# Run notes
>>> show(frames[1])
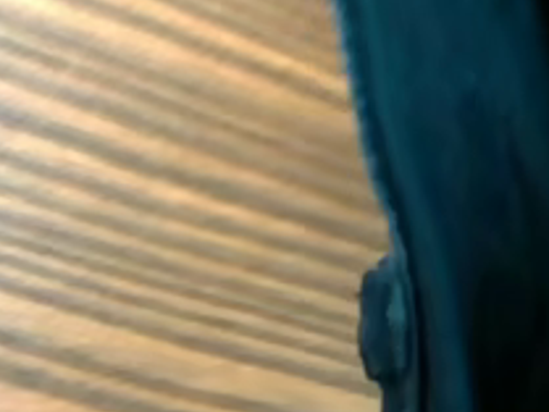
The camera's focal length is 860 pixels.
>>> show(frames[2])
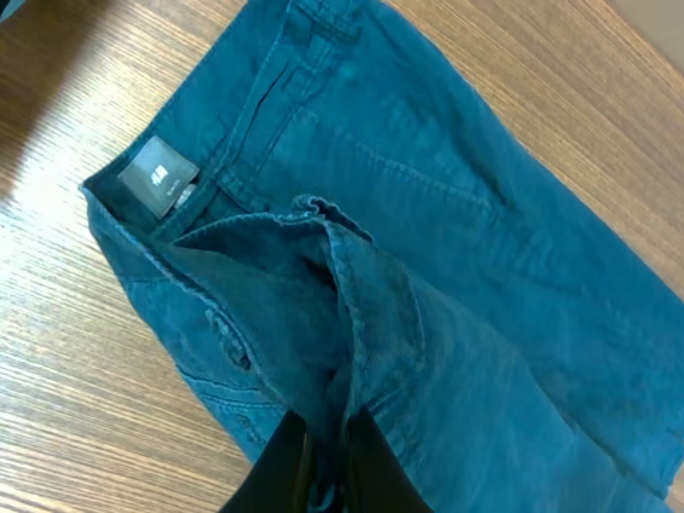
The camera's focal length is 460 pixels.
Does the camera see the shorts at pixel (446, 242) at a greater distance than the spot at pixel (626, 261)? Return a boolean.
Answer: False
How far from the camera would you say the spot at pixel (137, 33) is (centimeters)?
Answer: 25.6
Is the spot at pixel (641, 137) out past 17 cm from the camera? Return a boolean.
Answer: True
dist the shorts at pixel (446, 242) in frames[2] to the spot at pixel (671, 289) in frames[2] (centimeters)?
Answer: 24.2
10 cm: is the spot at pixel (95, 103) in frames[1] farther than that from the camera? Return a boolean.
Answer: True
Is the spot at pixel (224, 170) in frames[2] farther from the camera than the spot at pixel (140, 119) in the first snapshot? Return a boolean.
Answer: True
